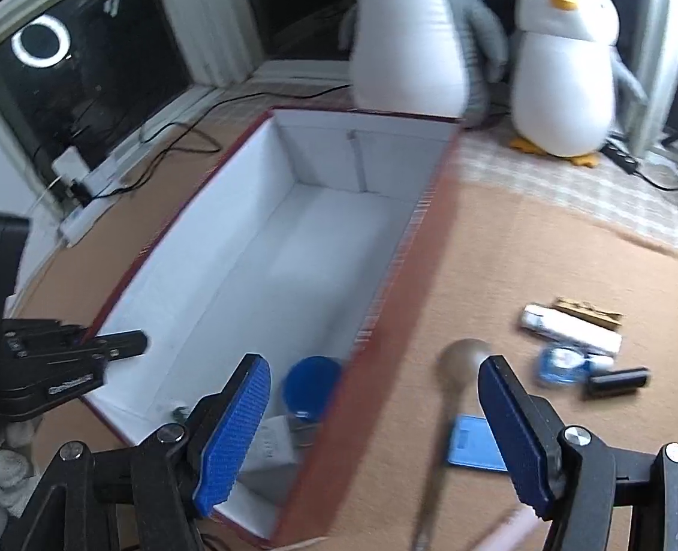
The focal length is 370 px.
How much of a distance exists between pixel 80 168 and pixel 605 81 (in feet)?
2.32

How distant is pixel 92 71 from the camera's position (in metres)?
0.46

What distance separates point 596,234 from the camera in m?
0.29

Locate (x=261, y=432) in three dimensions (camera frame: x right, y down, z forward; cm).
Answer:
(-5.5, 10.9, 23.8)

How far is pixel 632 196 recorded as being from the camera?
310mm

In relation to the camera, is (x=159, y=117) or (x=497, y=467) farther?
(x=159, y=117)

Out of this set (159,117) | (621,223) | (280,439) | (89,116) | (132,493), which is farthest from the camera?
(159,117)

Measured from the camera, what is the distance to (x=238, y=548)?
0.21 m

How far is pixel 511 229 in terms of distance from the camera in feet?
1.04

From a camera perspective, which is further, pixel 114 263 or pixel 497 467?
pixel 114 263

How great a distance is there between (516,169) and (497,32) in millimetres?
160

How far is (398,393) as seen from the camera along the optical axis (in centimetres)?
25.8

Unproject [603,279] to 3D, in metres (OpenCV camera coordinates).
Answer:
(0.233, 0.006, 0.266)

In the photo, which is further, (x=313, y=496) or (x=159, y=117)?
(x=159, y=117)

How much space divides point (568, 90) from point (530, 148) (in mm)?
95

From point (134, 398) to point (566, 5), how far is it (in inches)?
20.72

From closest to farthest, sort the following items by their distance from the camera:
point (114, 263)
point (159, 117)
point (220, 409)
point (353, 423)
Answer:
point (220, 409), point (353, 423), point (114, 263), point (159, 117)

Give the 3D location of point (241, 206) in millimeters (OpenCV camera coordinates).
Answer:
(-95, -66, 345)

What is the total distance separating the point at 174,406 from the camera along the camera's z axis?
0.928 feet

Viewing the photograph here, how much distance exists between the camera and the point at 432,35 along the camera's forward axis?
1.061 feet

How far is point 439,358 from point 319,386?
9.1 cm

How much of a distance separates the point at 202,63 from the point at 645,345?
81.4cm

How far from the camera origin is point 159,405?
0.29 metres
